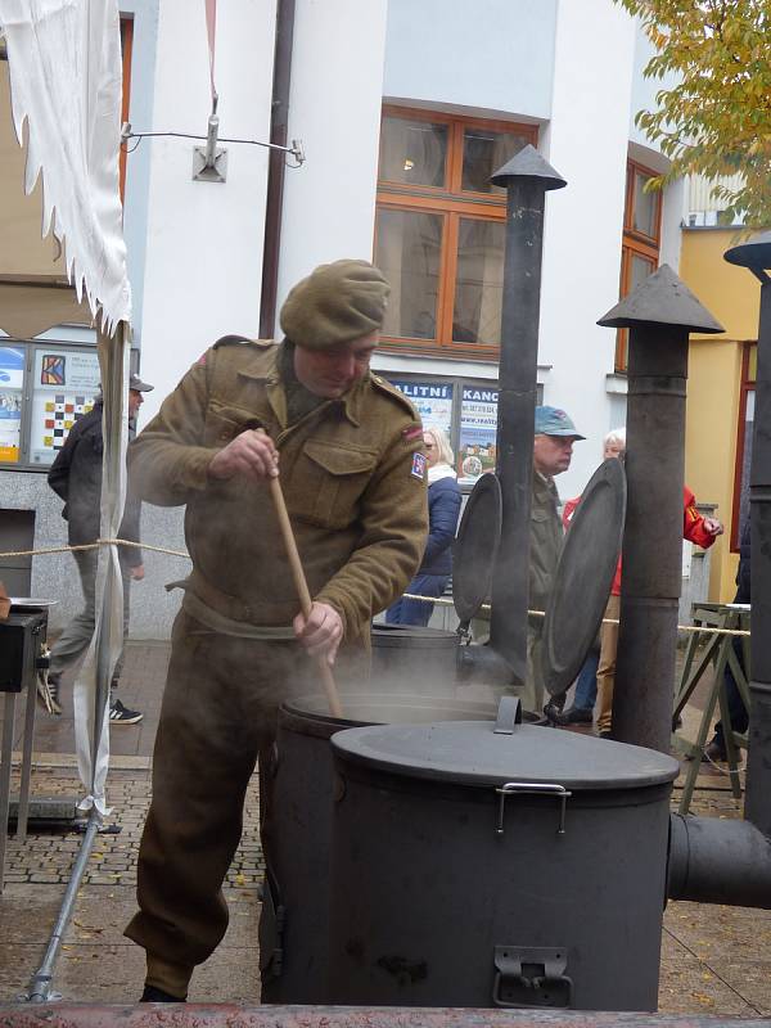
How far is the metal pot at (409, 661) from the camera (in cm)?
487.5
